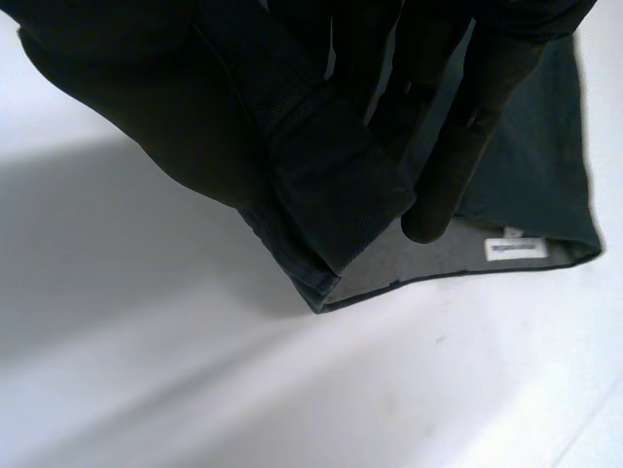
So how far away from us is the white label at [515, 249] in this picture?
29.4 centimeters.
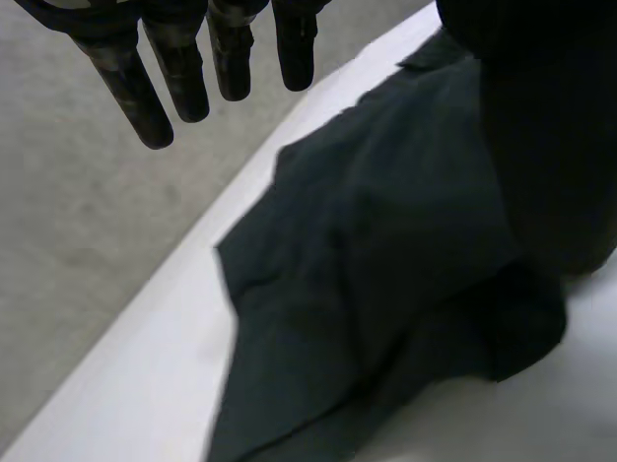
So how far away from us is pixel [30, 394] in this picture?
55.9 centimeters.
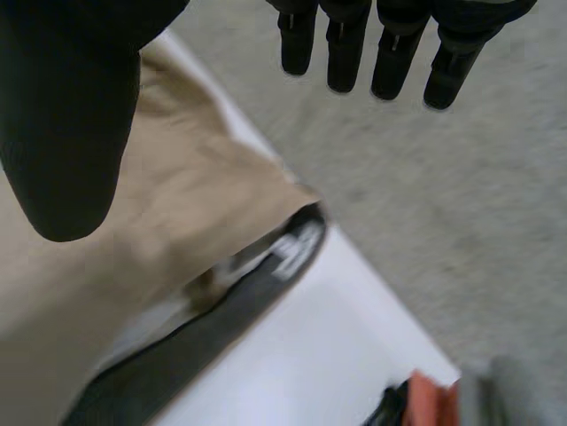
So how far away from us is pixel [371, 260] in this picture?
65.5 centimeters.
